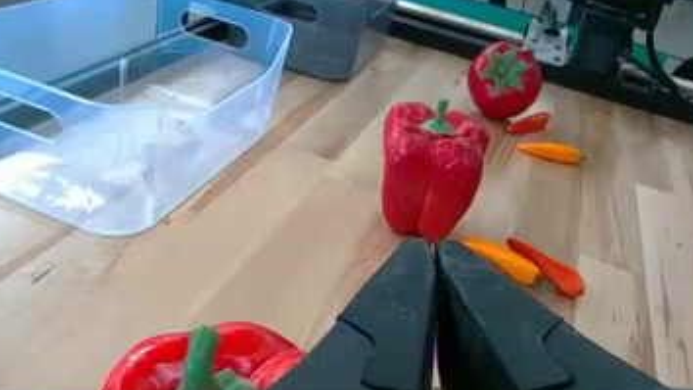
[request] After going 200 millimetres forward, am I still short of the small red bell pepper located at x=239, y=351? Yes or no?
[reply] no
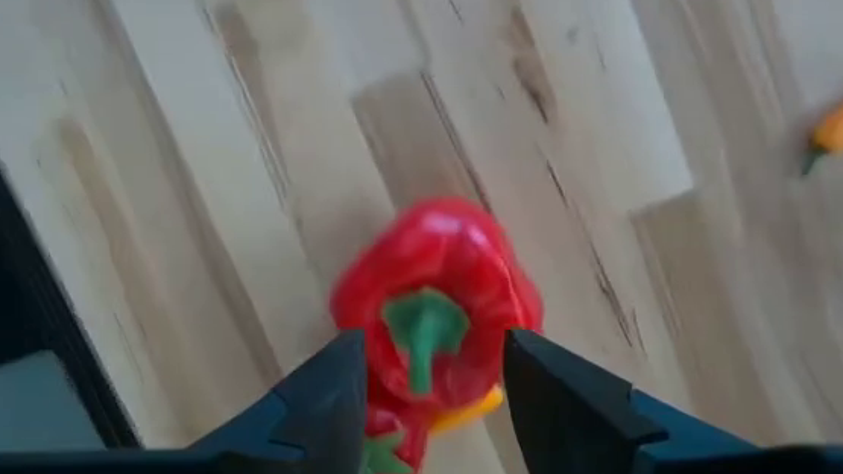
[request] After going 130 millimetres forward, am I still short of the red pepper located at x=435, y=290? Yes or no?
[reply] no
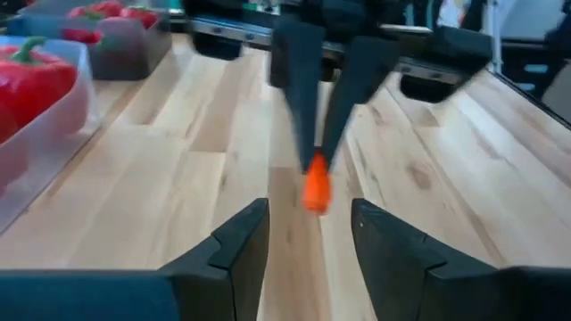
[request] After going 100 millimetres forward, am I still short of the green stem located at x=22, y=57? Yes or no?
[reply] yes
